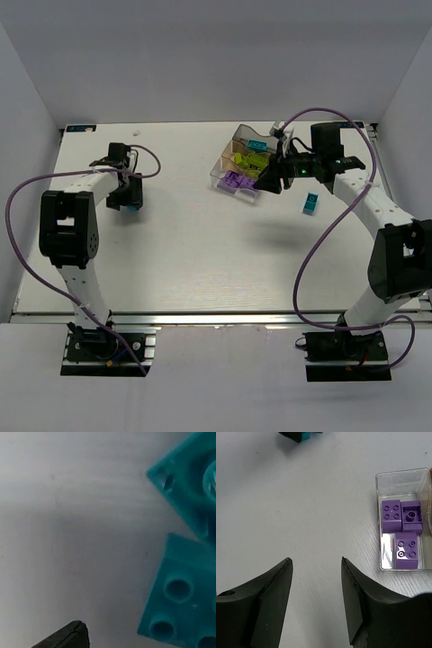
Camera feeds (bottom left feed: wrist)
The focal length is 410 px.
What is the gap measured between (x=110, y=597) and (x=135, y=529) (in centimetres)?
3.0

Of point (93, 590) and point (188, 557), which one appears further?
point (93, 590)

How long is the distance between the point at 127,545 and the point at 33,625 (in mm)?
53

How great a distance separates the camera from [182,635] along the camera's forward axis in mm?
133

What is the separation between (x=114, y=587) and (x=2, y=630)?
0.053 metres

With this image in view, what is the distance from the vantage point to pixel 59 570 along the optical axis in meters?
0.155

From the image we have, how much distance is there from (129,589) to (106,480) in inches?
1.60

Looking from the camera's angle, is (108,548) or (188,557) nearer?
(188,557)

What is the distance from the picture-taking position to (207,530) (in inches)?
4.53

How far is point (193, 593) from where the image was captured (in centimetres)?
12.4

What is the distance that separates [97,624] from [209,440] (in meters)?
0.085

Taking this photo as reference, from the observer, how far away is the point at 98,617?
0.159m

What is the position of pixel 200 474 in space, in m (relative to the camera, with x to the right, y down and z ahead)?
(0.025, -0.018, 0.111)

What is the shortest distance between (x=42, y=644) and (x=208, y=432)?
0.243 ft

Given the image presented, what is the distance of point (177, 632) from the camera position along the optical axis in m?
0.132

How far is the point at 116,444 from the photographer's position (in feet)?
0.435

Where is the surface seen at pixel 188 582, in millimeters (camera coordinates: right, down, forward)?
(25, 13, 123)

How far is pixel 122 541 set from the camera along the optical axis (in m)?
0.145

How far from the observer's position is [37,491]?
0.145m

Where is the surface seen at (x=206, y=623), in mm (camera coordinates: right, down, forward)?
(32, 27, 129)
